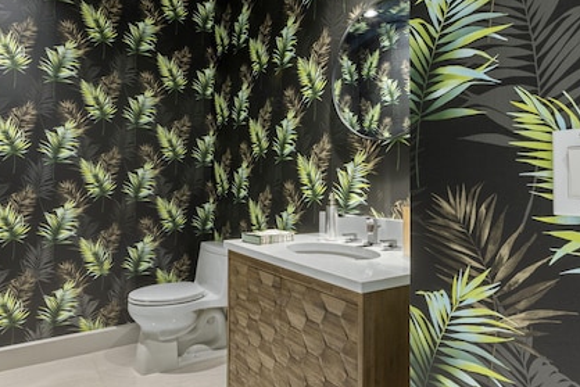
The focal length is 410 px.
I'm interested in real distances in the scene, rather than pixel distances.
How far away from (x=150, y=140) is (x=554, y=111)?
268 cm

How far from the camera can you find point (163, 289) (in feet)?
8.42

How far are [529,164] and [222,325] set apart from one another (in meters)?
2.40

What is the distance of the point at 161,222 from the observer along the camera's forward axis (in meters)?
2.98

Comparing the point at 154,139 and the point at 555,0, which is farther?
the point at 154,139

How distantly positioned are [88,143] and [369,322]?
2.28m

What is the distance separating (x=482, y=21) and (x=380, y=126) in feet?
3.67

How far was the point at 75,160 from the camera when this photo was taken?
103 inches

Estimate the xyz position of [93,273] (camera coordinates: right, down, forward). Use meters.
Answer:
(-1.34, 0.55, 2.72)

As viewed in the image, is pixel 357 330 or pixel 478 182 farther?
pixel 357 330

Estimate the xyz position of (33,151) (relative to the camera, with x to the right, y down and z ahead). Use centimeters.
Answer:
(-163, -27, 247)

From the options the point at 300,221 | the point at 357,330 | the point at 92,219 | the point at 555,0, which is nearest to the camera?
the point at 555,0

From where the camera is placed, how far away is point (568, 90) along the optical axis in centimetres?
59

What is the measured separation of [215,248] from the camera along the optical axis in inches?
110

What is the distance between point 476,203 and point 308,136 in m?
1.54

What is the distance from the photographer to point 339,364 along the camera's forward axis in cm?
122

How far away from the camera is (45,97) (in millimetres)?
2491

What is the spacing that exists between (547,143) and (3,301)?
2887mm

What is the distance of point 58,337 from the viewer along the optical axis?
2.60 metres

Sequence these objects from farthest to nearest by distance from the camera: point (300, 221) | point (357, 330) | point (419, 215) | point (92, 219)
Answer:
1. point (92, 219)
2. point (300, 221)
3. point (357, 330)
4. point (419, 215)

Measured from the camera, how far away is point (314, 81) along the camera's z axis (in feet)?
7.05

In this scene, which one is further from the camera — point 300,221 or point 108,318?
point 108,318

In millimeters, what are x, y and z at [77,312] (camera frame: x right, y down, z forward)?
(-1427, 794, 2668)
